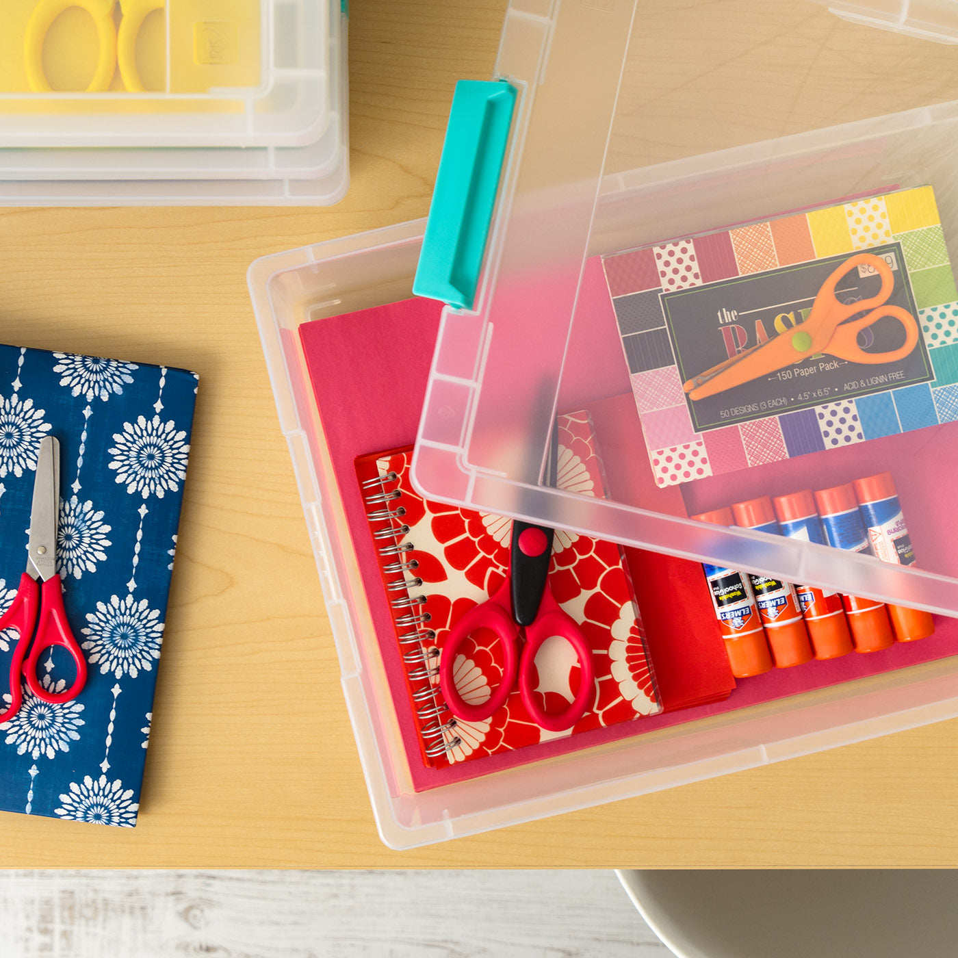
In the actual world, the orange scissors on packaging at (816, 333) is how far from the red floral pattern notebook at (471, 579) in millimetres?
Measured in 3D, the distance from the orange scissors on packaging at (816, 333) to the red floral pattern notebook at (471, 579) is 203 mm.
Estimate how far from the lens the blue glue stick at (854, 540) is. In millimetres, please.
The blue glue stick at (854, 540) appears at a camera distance of 601 mm.
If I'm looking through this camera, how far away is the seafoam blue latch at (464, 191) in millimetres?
The picture puts the seafoam blue latch at (464, 191) at a depth of 560 mm.
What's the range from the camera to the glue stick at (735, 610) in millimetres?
From where the picture was taken, the glue stick at (735, 610) is about 638 mm away.
